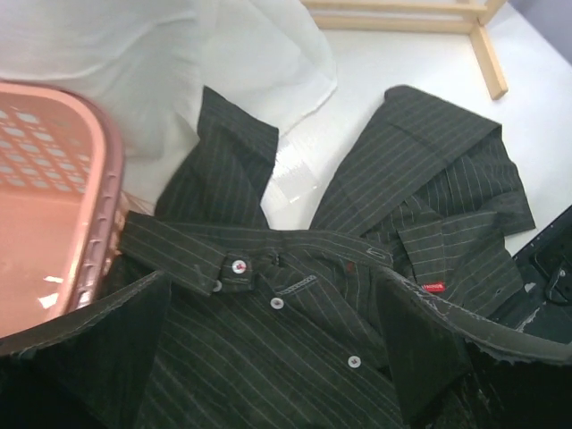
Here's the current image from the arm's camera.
(1) how far forward along the approach axis is the laundry basket @ column 109, row 188 relative to the finger tips
Solution: 8.5 cm
